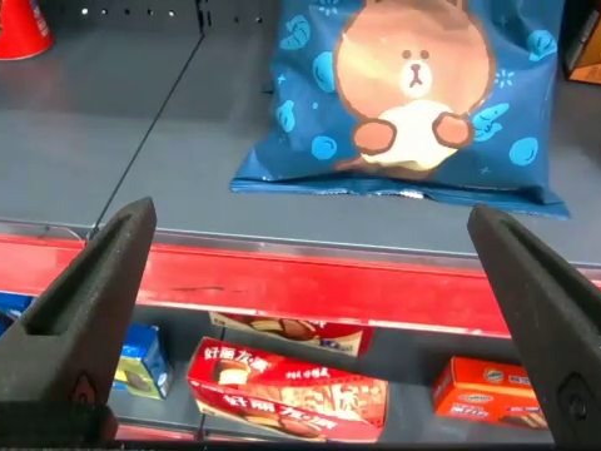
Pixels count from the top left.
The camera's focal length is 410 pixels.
- Depth reading at pixel x=456, y=291? I need it in centimetres. Roughly is fine. Write numbers in words.
- twenty-three centimetres
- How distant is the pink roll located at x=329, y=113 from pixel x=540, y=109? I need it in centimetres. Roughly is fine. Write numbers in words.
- not in frame
